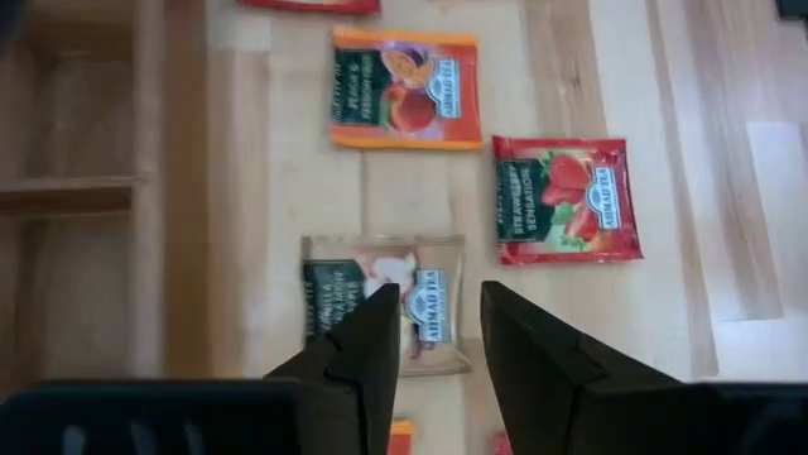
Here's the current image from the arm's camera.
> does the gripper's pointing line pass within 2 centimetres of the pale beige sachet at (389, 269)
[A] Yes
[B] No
[B]
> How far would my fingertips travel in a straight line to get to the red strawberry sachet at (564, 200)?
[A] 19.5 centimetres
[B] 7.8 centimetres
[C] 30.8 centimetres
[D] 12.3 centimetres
[D]
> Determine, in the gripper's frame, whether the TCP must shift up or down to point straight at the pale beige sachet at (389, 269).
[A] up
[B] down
[B]
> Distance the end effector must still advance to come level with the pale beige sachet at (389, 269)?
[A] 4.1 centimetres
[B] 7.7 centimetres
[B]
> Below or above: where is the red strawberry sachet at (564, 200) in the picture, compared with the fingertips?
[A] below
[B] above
[B]
